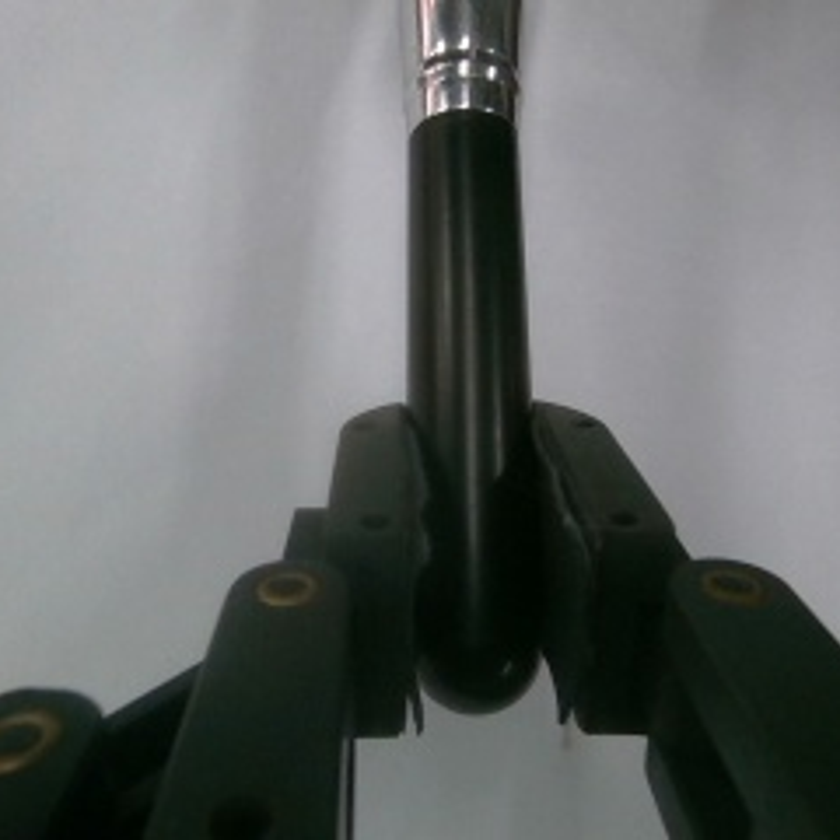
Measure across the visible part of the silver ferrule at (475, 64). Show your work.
True span ≈ 1.3 cm
Edges: (414, 64), (516, 64)
Span in pixels = 516 - 414 = 102 px
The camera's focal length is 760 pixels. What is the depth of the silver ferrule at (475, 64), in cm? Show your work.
Depth = focal length * true span / span in pixels = 760 * 1.3 / 102 = 9.7 cm
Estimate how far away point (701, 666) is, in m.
0.061
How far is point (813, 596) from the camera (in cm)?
15.0
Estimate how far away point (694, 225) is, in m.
0.176
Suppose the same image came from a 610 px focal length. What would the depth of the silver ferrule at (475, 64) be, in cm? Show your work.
Depth = focal length * true span / span in pixels = 610 * 1.3 / 102 = 7.8 cm
